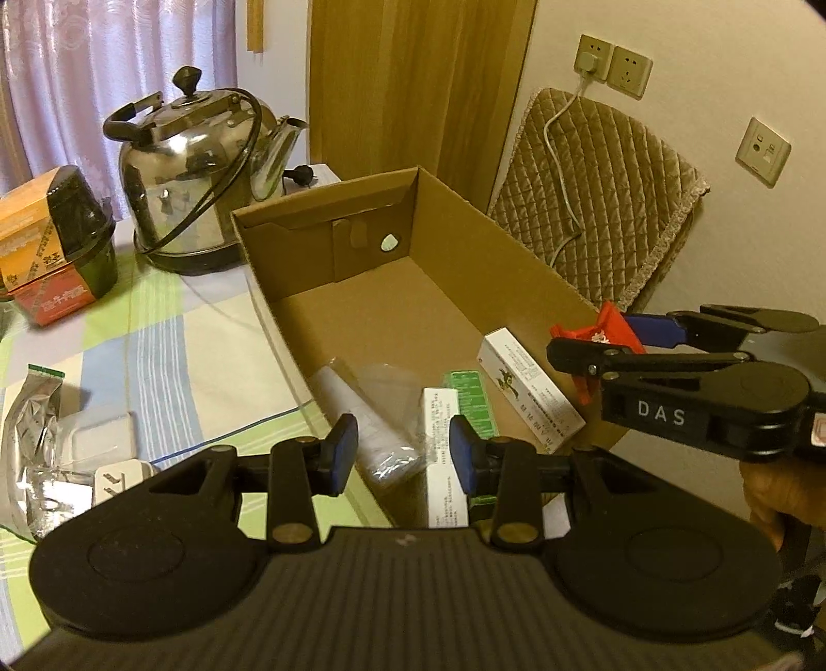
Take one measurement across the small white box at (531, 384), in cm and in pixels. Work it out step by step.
Real size: about 4.4 cm
Edges: (509, 401), (546, 373)
Size in pixels = sqrt((546 - 509)^2 + (401 - 373)^2) = 46 px
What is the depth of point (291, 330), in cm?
40.0
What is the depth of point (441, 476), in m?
0.240
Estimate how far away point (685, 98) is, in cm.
44.3
